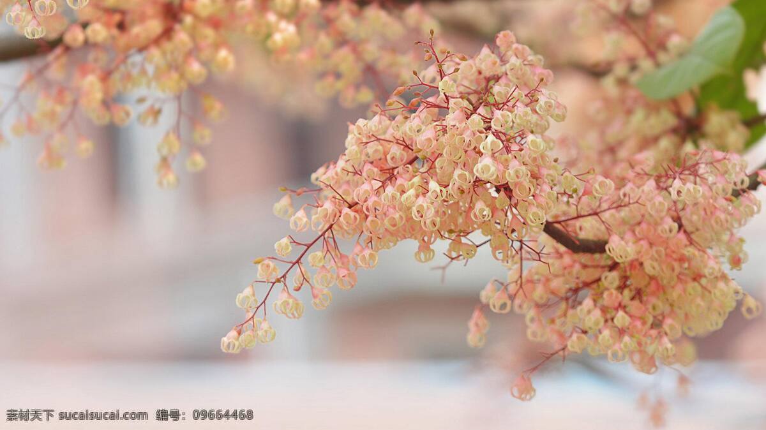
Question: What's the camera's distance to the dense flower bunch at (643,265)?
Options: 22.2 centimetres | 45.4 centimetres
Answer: 45.4 centimetres

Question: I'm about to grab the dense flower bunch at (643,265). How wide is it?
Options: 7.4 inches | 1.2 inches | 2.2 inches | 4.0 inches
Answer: 4.0 inches

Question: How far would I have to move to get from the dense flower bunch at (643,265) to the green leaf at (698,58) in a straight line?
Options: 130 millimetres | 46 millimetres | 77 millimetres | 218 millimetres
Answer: 130 millimetres

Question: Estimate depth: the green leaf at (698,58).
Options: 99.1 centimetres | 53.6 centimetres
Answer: 53.6 centimetres

